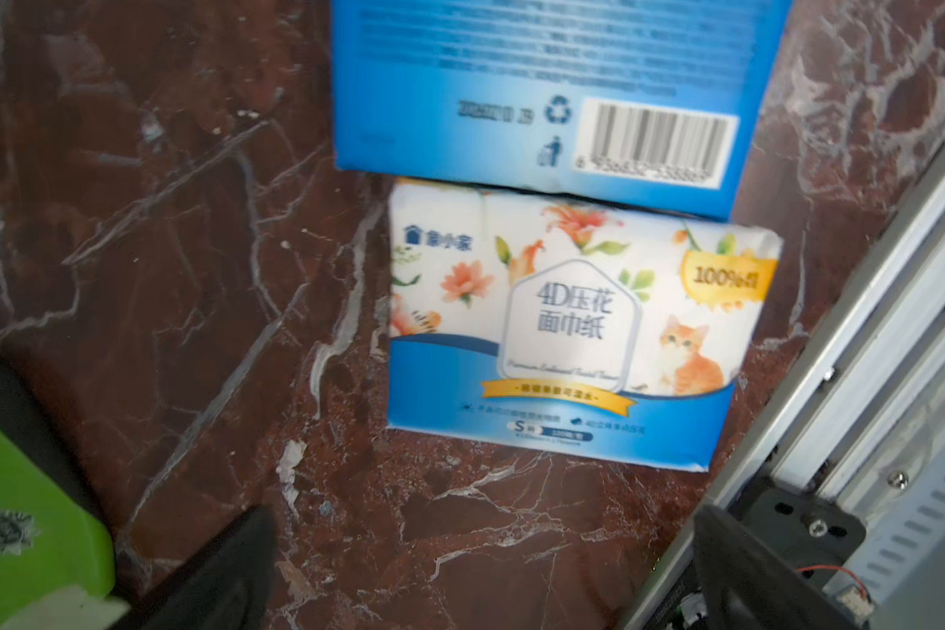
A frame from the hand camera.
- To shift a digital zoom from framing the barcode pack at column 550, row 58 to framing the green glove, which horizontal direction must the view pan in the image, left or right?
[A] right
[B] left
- [B] left
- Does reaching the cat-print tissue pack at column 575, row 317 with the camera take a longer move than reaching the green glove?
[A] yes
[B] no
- [B] no
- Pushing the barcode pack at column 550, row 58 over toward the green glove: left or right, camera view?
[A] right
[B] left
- [B] left
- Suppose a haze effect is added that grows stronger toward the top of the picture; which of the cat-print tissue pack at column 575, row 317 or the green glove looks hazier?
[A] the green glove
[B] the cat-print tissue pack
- [B] the cat-print tissue pack
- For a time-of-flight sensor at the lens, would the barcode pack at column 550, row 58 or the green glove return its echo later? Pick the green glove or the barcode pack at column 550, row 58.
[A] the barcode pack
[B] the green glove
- [B] the green glove
